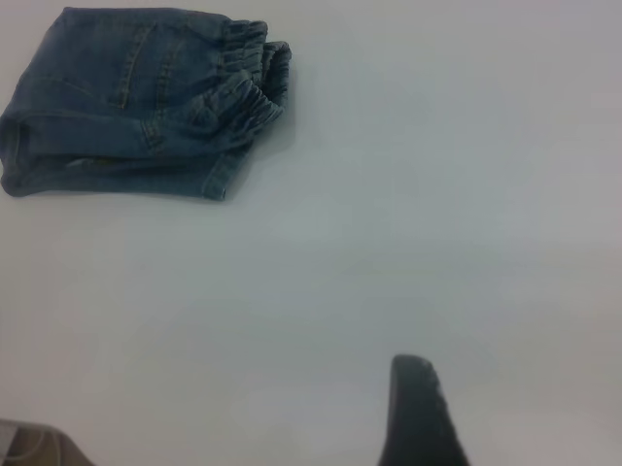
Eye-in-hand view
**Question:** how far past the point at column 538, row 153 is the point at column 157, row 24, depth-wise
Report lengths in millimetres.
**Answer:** 123 millimetres

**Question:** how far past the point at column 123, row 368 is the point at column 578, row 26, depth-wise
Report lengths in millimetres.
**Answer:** 121 millimetres

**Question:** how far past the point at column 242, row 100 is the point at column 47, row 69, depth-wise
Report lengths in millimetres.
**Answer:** 96 millimetres

